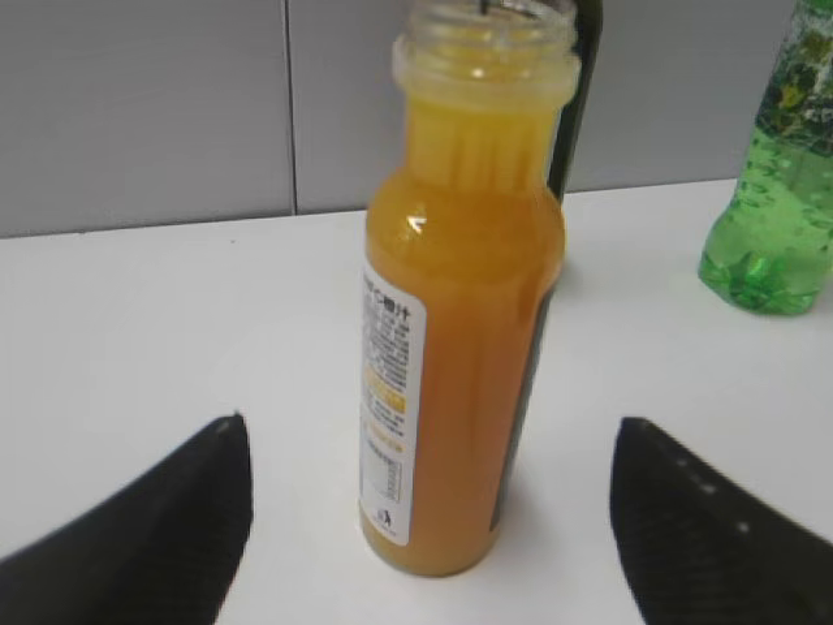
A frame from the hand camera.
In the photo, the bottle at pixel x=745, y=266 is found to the right of the gripper.
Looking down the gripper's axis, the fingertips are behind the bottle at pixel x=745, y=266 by 0.227 meters.
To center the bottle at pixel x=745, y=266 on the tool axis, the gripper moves 0.170 meters right and 0.034 meters down.
